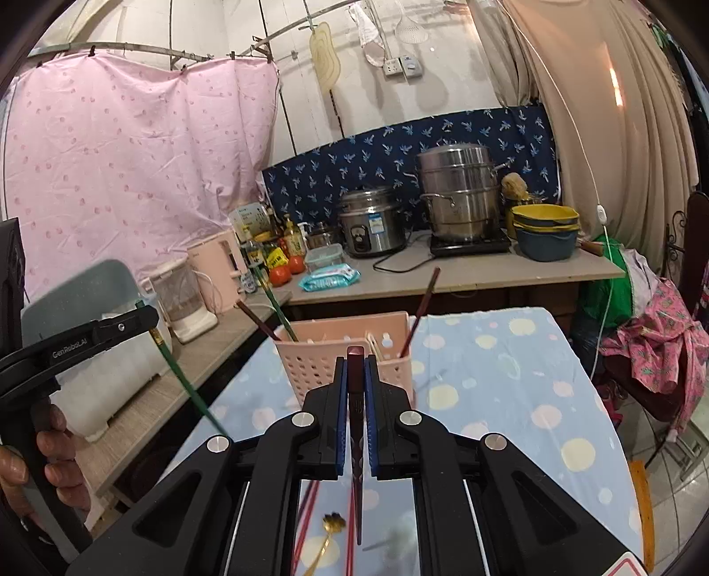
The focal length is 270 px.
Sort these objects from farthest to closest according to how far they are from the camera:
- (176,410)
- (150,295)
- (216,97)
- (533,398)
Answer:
(216,97) → (150,295) → (176,410) → (533,398)

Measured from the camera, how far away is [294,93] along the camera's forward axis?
1156 millimetres

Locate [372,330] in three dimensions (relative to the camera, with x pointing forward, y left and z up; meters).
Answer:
(0.398, -0.023, -0.047)

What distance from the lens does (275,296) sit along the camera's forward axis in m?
0.854

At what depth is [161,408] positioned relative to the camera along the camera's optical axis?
16.36 inches

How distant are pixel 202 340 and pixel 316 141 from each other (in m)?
1.127

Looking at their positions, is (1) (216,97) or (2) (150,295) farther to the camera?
(1) (216,97)

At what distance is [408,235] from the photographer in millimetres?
1247

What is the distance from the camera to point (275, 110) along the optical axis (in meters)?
1.211

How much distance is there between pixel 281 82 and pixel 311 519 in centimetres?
174.2

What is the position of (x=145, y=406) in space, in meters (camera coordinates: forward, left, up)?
(0.425, 0.451, -0.232)

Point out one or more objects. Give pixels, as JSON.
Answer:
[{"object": "dark red chopstick", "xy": [357, 452]}]

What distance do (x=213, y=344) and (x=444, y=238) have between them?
789 mm

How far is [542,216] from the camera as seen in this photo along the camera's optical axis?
29.56 inches

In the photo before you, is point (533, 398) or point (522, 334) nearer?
point (533, 398)

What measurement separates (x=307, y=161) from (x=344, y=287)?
773 mm

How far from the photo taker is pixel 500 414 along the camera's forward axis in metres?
0.329

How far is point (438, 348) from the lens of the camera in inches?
20.13
